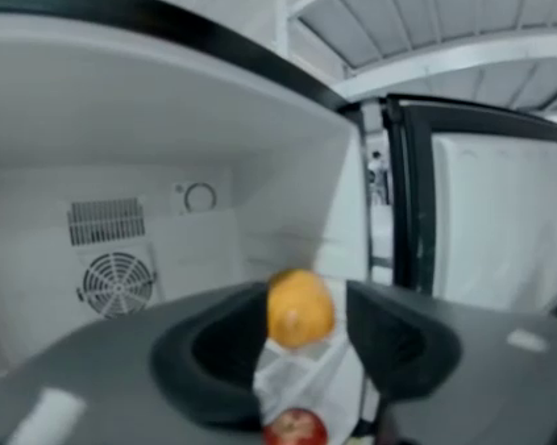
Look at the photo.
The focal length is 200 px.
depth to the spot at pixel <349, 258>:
18.7cm
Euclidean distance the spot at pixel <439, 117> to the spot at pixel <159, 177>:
31.0cm
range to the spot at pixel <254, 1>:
110.8cm
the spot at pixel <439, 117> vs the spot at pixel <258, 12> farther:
the spot at pixel <258, 12>
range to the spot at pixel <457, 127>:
12.4cm
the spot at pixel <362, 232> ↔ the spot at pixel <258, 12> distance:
222.8cm
